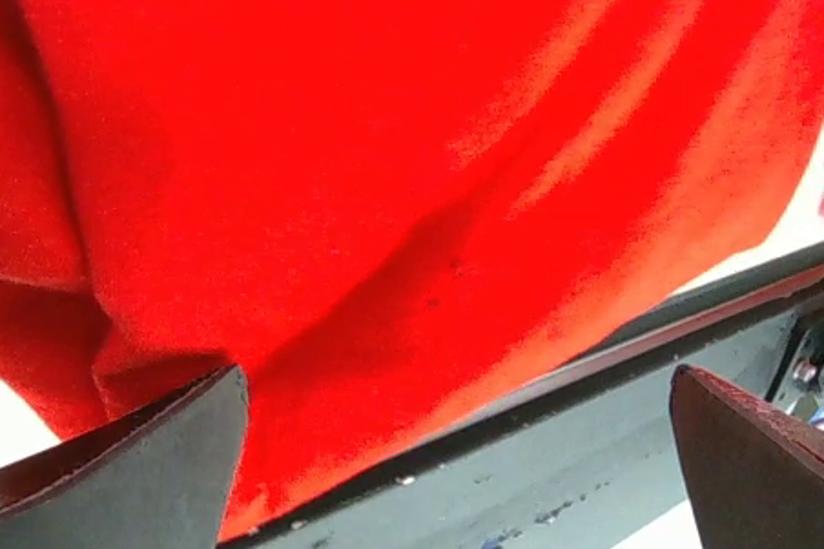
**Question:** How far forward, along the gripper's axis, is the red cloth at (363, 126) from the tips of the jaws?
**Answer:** 2.7 cm

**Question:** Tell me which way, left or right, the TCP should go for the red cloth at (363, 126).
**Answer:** left

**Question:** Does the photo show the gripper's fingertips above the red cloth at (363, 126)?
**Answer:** no

